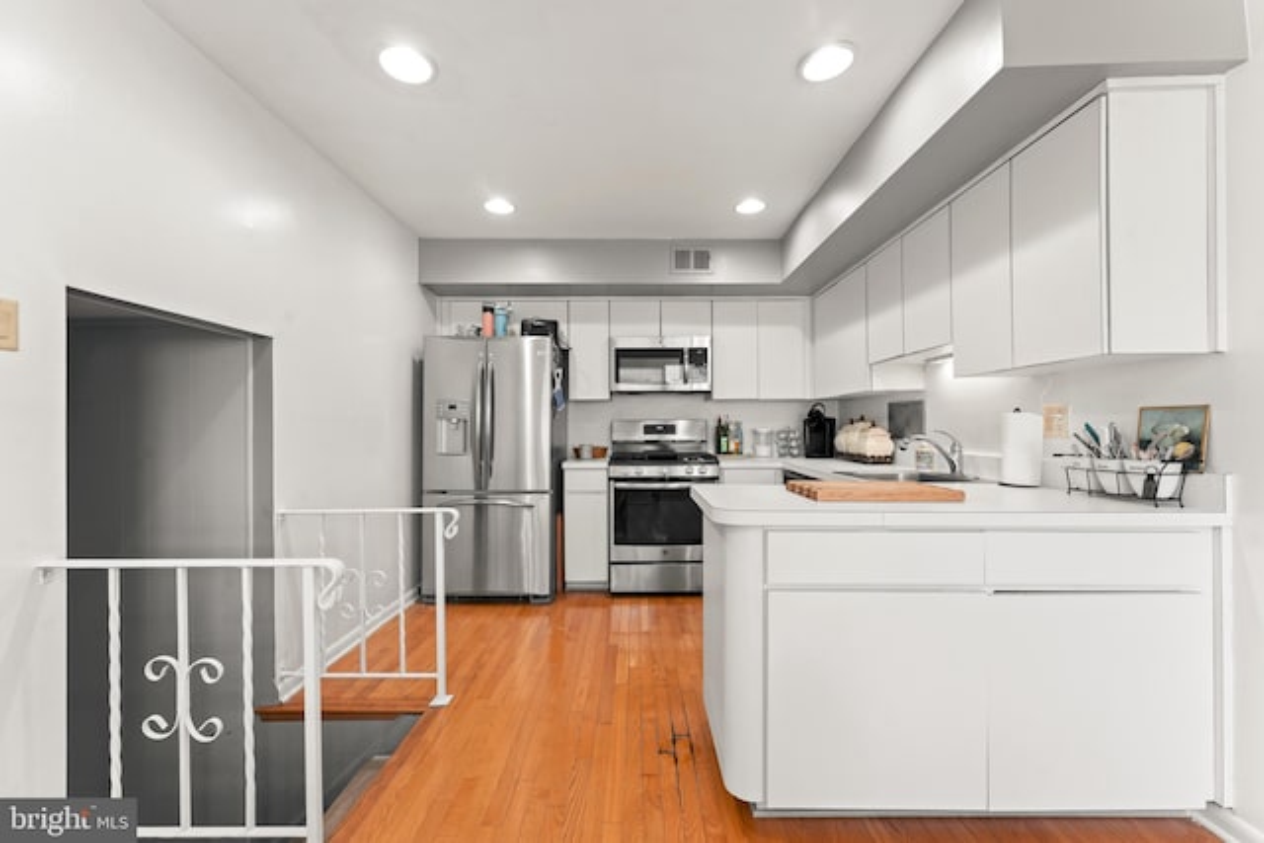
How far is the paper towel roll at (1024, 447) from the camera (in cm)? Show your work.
Edge pixels: (1019, 408), (1018, 487)
Real size ≈ 29.4 cm
Size in pixels = √((1019 - 1018)² + (487 - 408)²) = 79 px
Focal length ≈ 640 px
Distance from the camera = focal length · real size / size in pixels = 640 · 29.4 / 79 = 238.2 cm
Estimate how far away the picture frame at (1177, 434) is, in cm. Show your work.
Edge pixels: (1137, 436), (1209, 436)
Real size ≈ 21.2 cm
Size in pixels = 1209 - 1137 = 72 px
Distance from the camera = focal length · real size / size in pixels = 640 · 21.2 / 72 = 188.4 cm
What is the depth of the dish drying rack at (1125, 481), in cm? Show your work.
Edge pixels: (1063, 475), (1184, 484)
Real size ≈ 35.7 cm
Size in pixels = √((1184 - 1063)² + (484 - 475)²) = 121 px
Distance from the camera = focal length · real size / size in pixels = 640 · 35.7 / 121 = 188.8 cm
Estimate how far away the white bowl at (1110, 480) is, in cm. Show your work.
Edge pixels: (1092, 460), (1134, 493)
Real size ≈ 17.0 cm
Size in pixels = √((1134 - 1092)² + (493 - 460)²) = 53 px
Distance from the camera = focal length · real size / size in pixels = 640 · 17.0 / 53 = 205.3 cm
